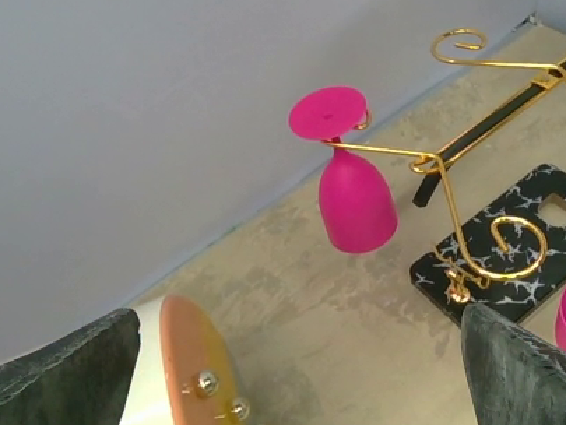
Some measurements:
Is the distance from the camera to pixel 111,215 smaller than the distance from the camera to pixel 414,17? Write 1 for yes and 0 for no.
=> 1
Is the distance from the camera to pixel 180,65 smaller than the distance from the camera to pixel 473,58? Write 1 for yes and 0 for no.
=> 1
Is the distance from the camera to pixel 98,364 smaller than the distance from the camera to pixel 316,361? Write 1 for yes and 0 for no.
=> 1
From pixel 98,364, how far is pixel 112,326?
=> Looks like 1.1 centimetres.
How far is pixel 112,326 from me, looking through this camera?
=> Estimated at 13.4 centimetres.
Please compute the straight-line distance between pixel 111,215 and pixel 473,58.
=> I'd say 65.6 centimetres.
